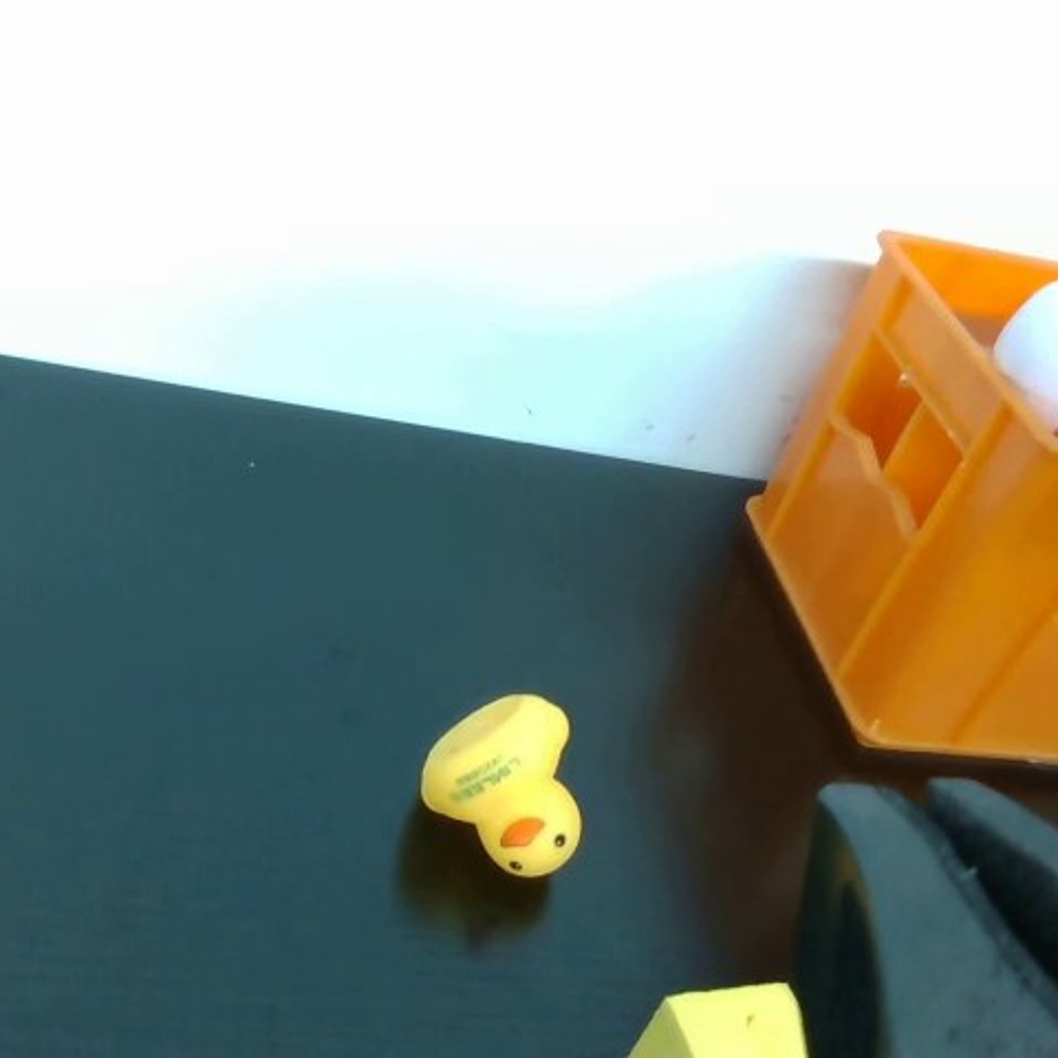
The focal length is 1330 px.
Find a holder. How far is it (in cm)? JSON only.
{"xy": [953, 574], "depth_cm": 43.6}
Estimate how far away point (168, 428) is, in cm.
54.7
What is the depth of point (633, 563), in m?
0.544
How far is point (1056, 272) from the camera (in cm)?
52.0
